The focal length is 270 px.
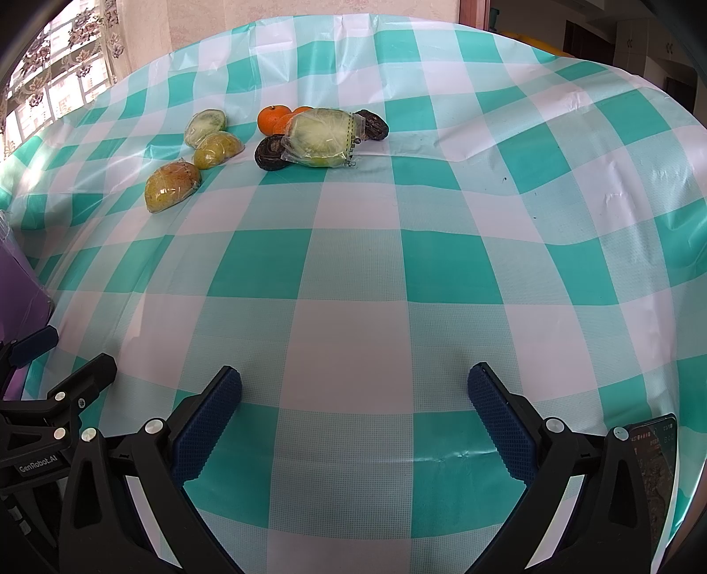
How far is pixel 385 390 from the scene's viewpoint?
4.44 inches

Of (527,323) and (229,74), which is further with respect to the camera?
(229,74)

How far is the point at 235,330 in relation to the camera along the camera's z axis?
0.13 m

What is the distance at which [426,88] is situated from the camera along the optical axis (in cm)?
25.9

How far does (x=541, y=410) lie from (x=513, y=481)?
0.04m

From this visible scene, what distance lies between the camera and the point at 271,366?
4.72 inches

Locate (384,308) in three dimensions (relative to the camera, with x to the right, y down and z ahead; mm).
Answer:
(15, 8, 138)

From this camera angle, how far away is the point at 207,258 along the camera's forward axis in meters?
0.16

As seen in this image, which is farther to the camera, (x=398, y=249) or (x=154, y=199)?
(x=154, y=199)

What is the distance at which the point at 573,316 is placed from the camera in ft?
0.43

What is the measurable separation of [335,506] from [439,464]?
0.05 metres

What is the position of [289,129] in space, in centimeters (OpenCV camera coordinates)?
(-5.8, -14.3, 20.2)

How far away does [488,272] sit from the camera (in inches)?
5.99

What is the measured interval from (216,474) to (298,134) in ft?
0.80

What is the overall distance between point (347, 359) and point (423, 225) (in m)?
0.10

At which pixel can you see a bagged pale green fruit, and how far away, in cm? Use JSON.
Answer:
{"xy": [320, 137], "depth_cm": 20.0}

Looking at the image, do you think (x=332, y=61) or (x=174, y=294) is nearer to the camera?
(x=174, y=294)

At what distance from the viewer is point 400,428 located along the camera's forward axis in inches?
4.05
